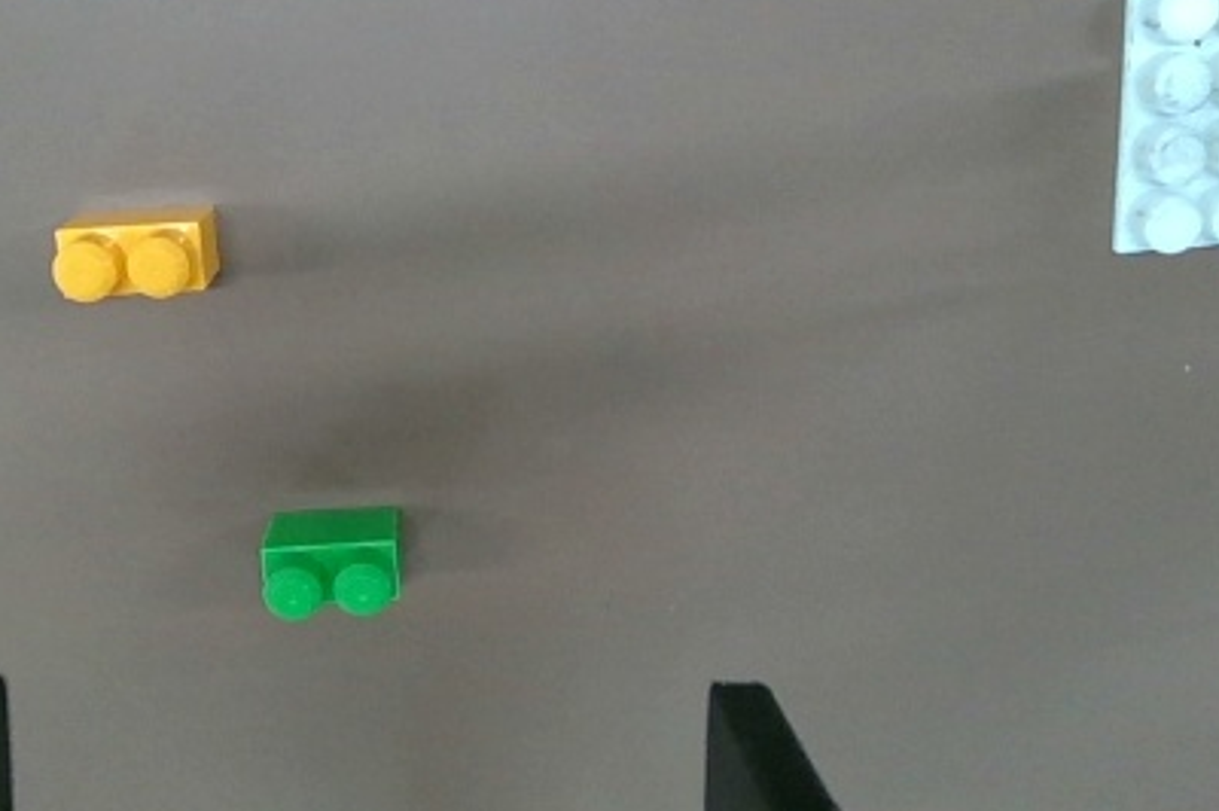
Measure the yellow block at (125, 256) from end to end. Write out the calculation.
Physical span ≈ 6.8 cm
Opposite edges: (52, 262), (216, 249)
Span in pixels = √((216 − 52)² + (262 − 249)²) = 165 px
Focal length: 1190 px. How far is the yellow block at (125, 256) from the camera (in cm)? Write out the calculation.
Depth = focal length × physical span ÷ span in pixels = 1190 × 6.8 ÷ 165 = 49.0 cm
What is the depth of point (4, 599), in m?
0.586
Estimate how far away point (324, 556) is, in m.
0.539
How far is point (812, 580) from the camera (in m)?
0.591
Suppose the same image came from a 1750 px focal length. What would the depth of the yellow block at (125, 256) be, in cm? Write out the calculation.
Depth = focal length × physical span ÷ span in pixels = 1750 × 6.8 ÷ 165 = 72.1 cm
